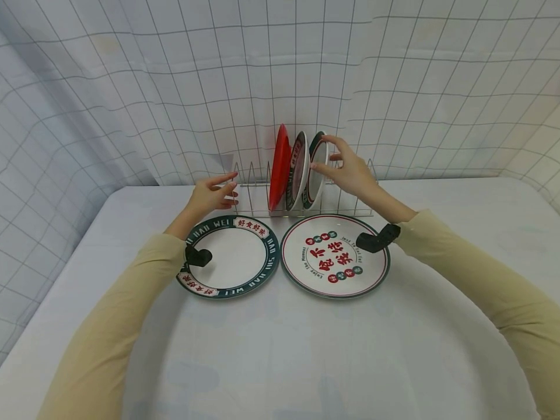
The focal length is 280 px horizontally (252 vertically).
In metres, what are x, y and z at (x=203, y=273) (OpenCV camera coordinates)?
(-0.142, 0.129, 0.512)

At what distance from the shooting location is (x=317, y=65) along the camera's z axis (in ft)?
1.639

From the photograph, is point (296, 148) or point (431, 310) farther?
point (296, 148)

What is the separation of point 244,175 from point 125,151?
27.2 centimetres

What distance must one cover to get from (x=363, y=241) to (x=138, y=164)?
0.551m

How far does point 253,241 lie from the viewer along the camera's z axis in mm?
554

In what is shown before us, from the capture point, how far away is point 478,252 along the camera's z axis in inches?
13.16

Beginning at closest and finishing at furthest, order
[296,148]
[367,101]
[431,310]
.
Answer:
1. [431,310]
2. [367,101]
3. [296,148]

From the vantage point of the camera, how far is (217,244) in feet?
1.843

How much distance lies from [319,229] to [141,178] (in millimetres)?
468

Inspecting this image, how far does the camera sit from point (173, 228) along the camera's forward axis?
0.436 meters

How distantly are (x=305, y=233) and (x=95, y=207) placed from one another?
0.506 metres

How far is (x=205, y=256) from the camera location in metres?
0.470

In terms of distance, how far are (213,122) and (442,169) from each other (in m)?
0.547

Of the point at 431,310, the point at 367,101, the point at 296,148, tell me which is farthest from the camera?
the point at 296,148

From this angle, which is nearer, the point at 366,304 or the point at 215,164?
the point at 366,304

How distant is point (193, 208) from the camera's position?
462 mm

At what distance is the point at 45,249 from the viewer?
501 millimetres

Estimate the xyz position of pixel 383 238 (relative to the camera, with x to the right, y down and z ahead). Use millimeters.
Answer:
(148, 45, 404)

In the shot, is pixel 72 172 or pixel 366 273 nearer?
pixel 366 273

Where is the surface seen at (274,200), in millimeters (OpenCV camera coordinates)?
(-10, -22, 558)

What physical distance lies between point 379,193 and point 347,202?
0.667 ft

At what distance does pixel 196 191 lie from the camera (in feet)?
1.699
